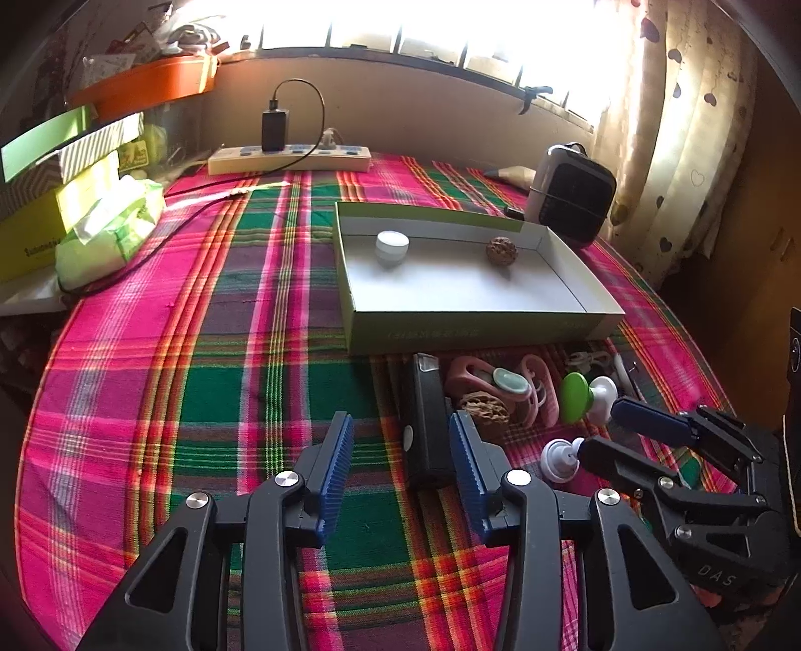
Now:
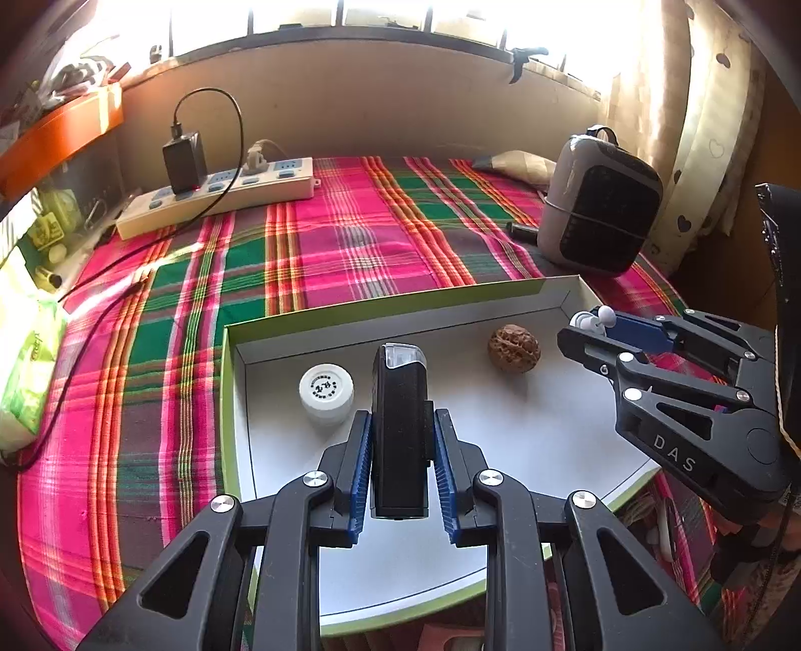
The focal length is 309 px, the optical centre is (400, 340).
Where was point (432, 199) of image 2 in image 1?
[452, 187]
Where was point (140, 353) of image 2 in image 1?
[247, 225]
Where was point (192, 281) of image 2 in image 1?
[286, 198]
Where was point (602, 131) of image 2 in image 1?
[575, 146]
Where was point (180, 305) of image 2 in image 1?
[279, 207]
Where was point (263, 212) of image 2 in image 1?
[333, 174]
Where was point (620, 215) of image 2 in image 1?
[582, 198]
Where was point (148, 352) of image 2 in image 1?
[254, 224]
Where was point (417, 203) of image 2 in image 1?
[442, 187]
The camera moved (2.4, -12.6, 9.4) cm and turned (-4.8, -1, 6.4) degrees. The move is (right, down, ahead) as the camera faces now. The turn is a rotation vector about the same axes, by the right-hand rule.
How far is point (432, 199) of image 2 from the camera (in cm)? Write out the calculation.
In image 1: (452, 187)
Lens distortion: too large to triangulate
Depth by eye ≈ 32.3 cm
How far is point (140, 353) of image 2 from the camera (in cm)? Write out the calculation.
In image 1: (247, 225)
Lens distortion: too large to triangulate
Depth by eye ≈ 15.9 cm
